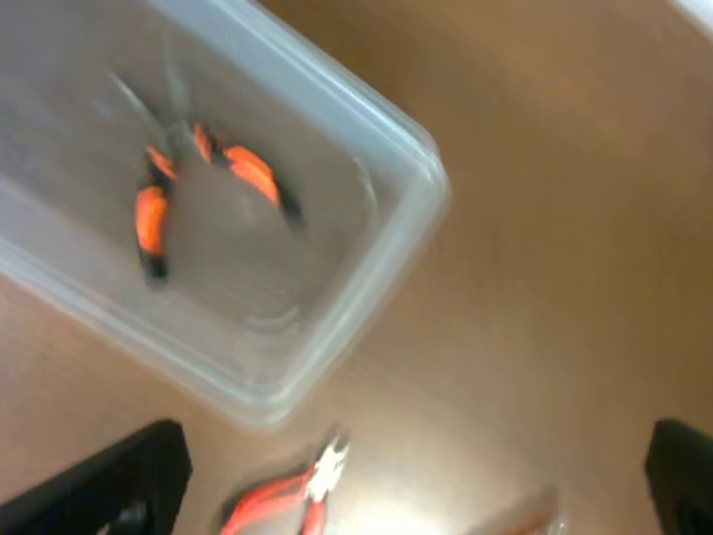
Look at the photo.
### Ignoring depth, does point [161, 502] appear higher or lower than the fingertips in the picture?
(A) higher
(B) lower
B

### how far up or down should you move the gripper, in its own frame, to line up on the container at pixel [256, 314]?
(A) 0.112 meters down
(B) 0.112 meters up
A

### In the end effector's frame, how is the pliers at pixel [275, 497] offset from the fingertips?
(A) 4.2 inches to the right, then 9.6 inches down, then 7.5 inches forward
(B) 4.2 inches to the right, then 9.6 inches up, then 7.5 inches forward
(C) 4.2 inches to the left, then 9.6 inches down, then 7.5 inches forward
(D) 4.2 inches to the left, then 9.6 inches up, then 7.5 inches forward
C

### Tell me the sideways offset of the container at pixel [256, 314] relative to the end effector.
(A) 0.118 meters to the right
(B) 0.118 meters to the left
B

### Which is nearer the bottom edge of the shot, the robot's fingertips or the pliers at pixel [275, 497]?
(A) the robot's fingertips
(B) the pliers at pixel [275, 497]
B

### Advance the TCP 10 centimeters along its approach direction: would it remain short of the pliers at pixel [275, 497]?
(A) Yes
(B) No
A

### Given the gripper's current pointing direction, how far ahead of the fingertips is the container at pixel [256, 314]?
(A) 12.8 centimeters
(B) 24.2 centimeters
B

